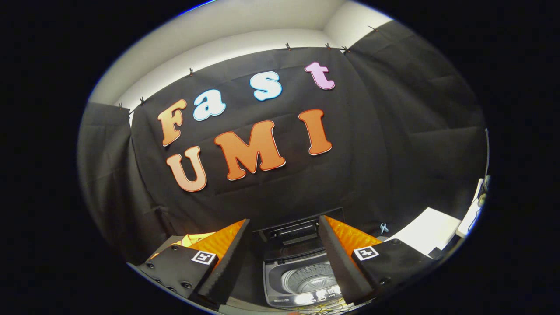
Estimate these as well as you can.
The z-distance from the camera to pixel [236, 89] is 31 inches.
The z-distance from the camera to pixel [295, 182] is 33 inches.
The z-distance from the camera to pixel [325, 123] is 34 inches.
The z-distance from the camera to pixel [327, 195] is 34 inches.
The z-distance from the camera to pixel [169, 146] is 29 inches.
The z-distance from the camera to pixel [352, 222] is 36 inches.
